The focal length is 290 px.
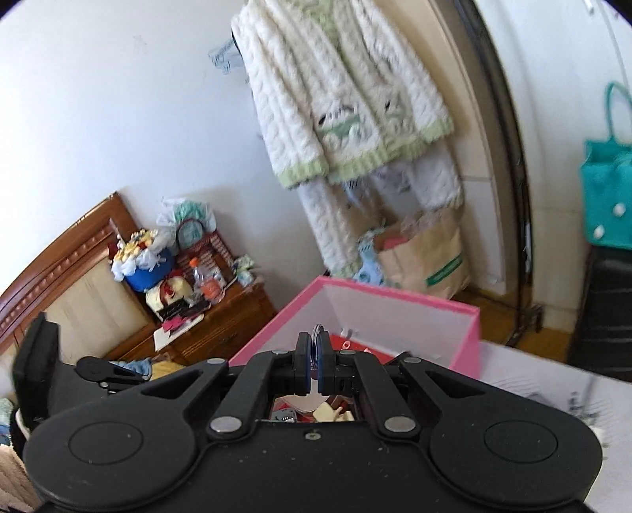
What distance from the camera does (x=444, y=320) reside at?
256 mm

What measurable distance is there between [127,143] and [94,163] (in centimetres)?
17.0

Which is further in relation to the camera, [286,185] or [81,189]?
[81,189]

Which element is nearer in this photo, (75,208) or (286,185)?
(286,185)

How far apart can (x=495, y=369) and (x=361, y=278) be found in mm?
950

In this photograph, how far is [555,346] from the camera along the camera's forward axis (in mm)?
771

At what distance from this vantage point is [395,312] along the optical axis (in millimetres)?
302

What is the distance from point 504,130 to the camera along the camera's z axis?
453 mm

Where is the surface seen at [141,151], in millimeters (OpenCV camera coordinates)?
(-728, -518, 1021)

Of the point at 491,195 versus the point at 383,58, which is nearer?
the point at 383,58

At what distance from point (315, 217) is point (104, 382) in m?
0.712

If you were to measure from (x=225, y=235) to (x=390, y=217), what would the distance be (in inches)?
31.39

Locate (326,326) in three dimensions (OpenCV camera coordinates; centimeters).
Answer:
(1.8, 7.1, 38.6)

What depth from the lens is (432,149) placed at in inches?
34.76

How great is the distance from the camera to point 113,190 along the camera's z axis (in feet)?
3.313

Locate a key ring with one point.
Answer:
[316,330]

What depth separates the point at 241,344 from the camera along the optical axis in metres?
1.065

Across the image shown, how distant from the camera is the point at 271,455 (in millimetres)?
49
